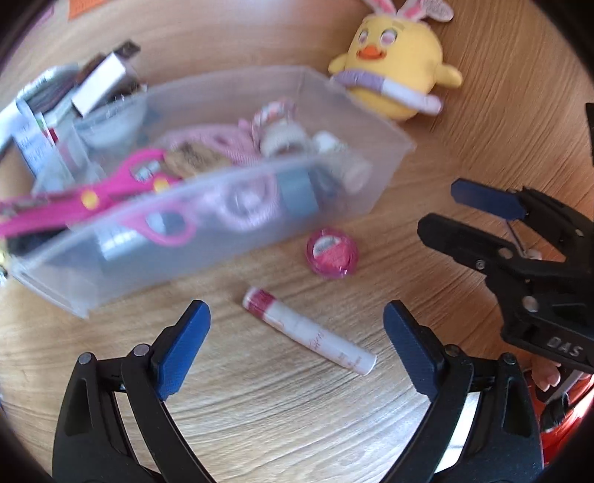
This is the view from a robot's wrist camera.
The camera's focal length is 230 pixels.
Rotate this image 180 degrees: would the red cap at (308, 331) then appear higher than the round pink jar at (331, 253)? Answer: yes
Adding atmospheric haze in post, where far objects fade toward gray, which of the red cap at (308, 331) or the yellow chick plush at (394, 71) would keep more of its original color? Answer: the red cap
